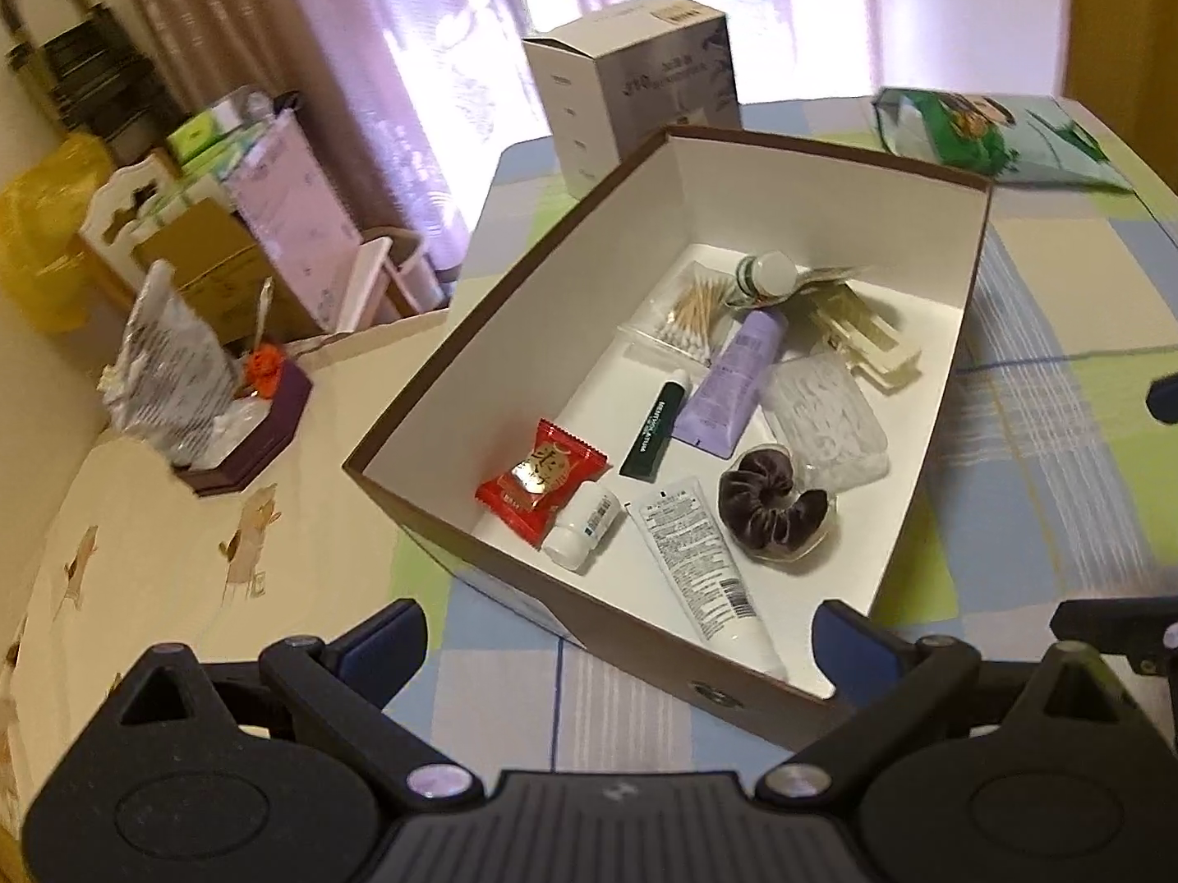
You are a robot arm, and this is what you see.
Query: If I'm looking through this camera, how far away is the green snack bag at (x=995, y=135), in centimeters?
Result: 44cm
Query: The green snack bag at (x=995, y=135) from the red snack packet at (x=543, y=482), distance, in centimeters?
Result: 51cm
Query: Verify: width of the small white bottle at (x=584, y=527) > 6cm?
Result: No
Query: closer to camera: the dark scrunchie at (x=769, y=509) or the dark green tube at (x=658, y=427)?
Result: The dark scrunchie
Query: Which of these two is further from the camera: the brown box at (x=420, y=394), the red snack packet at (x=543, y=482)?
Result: The red snack packet
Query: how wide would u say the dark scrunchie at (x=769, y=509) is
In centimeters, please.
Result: 6cm
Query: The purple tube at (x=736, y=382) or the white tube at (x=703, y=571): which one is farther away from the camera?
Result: The purple tube
